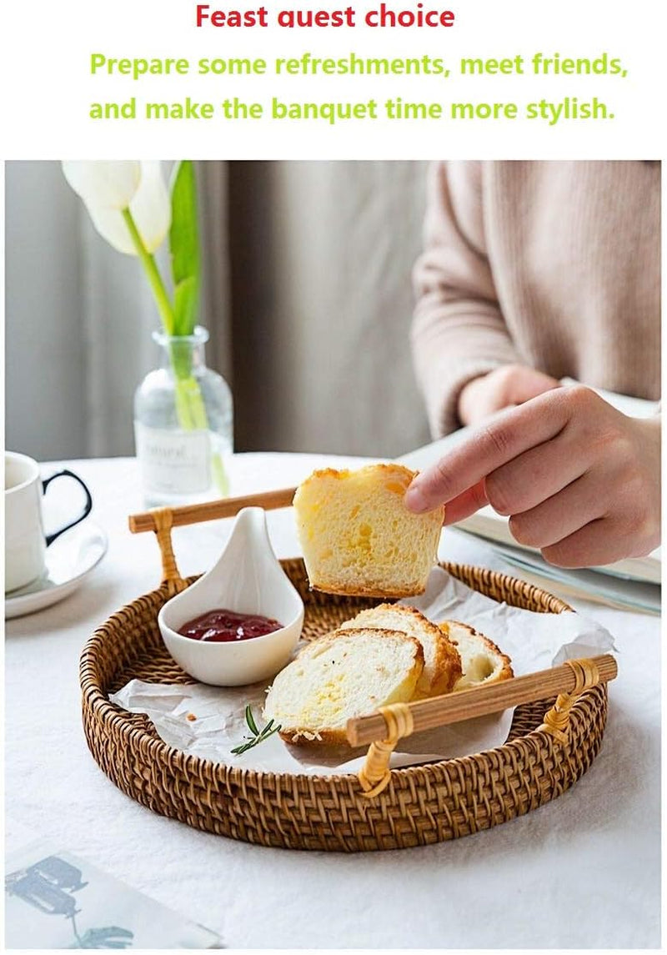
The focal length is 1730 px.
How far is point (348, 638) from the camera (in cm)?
93.5
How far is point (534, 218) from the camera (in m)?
1.52
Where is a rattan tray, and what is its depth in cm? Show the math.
Position in the image: (324, 796)
Edge pixels: (84, 726), (588, 765)
Size in the image = √((588 − 84)² + (765 − 726)²) = 506 px
Physical size ≈ 24.4 cm
Depth = focal length × physical size / size in the image = 1730 × 24.4 / 506 = 83.4 cm
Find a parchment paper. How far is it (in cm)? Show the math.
Position in the image: (418, 746)
Edge pixels: (166, 739), (609, 636)
Size in the image = √((609 − 166)² + (739 − 636)²) = 455 px
Physical size ≈ 24.6 cm
Depth = focal length × physical size / size in the image = 1730 × 24.6 / 455 = 93.5 cm
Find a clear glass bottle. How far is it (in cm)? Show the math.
Position in the image: (183, 425)
Edge pixels: (183, 335), (184, 503)
Size in the image = √((184 − 183)² + (503 − 335)²) = 168 px
Physical size ≈ 11.9 cm
Depth = focal length × physical size / size in the image = 1730 × 11.9 / 168 = 122.5 cm
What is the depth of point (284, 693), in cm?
91.3
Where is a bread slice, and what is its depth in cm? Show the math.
Position in the image: (343, 682)
Edge pixels: (266, 718), (419, 644)
Size in the image = √((419 − 266)² + (718 − 644)²) = 170 px
Physical size ≈ 8.8 cm
Depth = focal length × physical size / size in the image = 1730 × 8.8 / 170 = 89.6 cm
